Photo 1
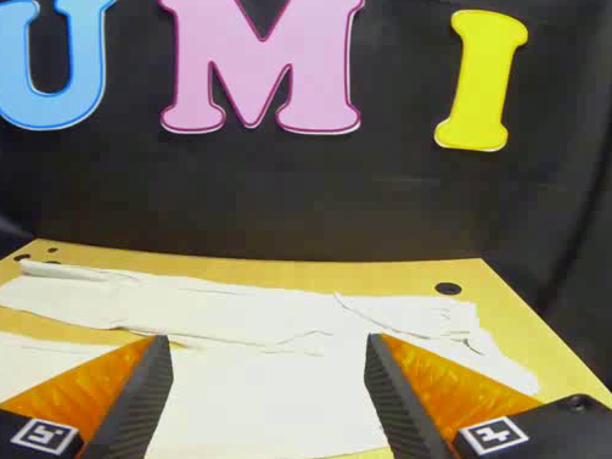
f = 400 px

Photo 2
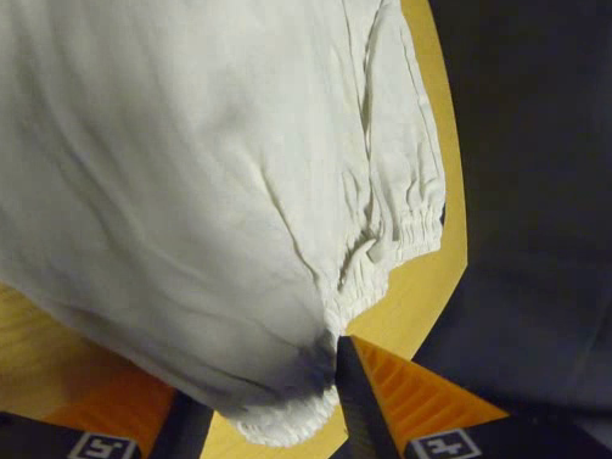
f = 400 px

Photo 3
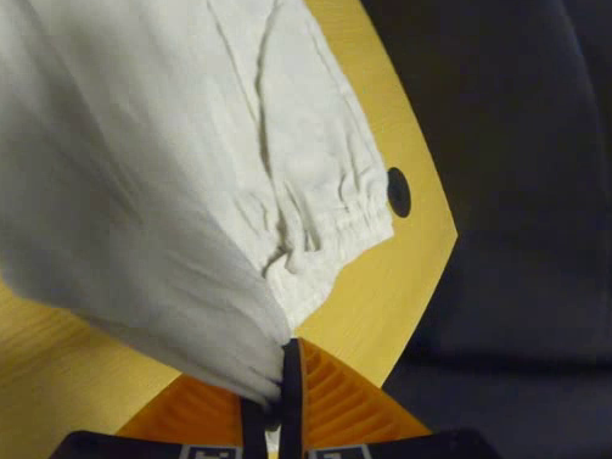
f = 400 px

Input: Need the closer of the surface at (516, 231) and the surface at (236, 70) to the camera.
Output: surface at (236, 70)
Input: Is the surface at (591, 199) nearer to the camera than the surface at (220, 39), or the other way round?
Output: surface at (220, 39)
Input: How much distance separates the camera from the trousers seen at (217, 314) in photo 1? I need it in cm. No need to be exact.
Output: 59
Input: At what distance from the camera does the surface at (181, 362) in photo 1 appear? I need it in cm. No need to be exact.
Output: 48
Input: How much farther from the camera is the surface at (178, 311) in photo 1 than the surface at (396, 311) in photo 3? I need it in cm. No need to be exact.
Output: 22
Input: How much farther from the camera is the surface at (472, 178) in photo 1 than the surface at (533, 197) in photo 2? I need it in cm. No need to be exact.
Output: 31
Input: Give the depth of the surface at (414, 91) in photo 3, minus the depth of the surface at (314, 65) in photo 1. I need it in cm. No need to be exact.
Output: -15
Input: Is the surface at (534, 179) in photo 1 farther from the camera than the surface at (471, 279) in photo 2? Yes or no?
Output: Yes.
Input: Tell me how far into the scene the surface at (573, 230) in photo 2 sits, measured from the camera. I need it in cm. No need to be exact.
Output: 39
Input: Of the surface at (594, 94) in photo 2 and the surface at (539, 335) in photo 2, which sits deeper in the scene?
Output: surface at (539, 335) in photo 2
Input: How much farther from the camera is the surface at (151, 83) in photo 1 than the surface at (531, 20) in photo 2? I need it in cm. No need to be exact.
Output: 25
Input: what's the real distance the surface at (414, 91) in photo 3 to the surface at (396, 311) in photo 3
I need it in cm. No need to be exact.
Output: 29
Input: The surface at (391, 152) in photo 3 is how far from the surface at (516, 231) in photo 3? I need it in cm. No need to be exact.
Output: 22
